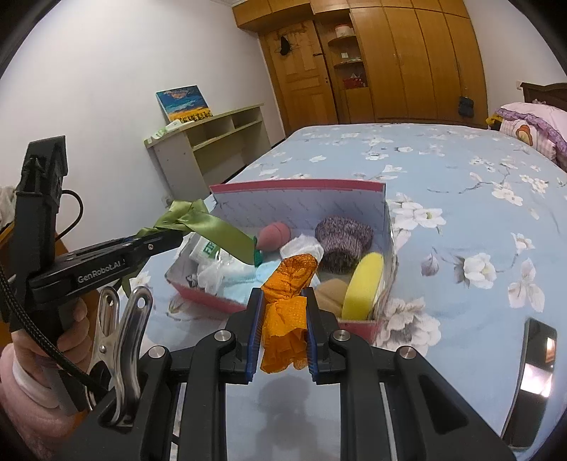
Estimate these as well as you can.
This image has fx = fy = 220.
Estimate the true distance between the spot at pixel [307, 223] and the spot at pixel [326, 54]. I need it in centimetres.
328.9

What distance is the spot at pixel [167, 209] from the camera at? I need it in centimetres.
148.4

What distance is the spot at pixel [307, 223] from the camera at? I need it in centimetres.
33.7

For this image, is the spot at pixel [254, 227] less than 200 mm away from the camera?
No

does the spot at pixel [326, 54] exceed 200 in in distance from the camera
No

